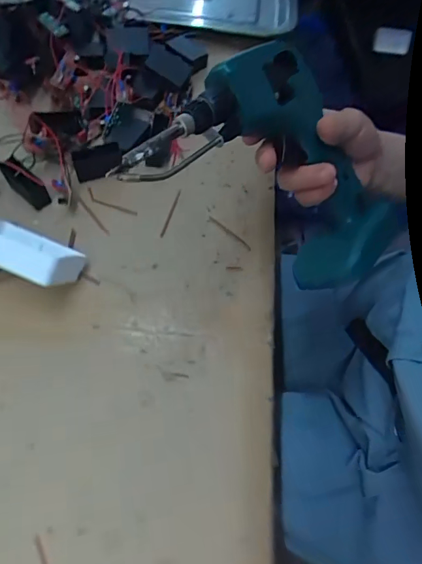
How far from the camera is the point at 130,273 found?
0.390 m

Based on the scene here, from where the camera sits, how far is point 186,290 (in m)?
0.387

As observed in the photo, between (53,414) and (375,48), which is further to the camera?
(375,48)

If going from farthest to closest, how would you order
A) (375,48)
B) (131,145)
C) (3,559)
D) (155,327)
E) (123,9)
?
(375,48), (123,9), (131,145), (155,327), (3,559)

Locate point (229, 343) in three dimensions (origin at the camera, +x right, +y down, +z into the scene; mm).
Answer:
(16, 52, 358)

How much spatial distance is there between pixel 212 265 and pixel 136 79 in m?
0.237

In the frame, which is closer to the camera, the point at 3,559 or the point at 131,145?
the point at 3,559

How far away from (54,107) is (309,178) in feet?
1.076

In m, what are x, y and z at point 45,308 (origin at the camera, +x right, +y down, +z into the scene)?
(-0.142, 0.023, 0.366)

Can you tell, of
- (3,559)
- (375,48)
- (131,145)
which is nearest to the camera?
(3,559)

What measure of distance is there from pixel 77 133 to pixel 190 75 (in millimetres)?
161

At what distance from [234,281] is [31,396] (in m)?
0.195

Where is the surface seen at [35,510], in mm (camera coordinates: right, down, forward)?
(-122, 159, 296)

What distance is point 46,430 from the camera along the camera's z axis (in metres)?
0.320

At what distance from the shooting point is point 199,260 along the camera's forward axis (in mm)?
400

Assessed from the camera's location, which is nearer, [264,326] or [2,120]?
[264,326]

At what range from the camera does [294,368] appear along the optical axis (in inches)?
23.59

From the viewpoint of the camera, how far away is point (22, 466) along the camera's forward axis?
308 millimetres

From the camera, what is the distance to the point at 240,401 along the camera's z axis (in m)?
0.336

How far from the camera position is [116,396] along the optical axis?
1.099ft

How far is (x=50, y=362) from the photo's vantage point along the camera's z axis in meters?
0.343

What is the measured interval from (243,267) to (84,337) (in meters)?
0.155

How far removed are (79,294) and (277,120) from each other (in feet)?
0.715
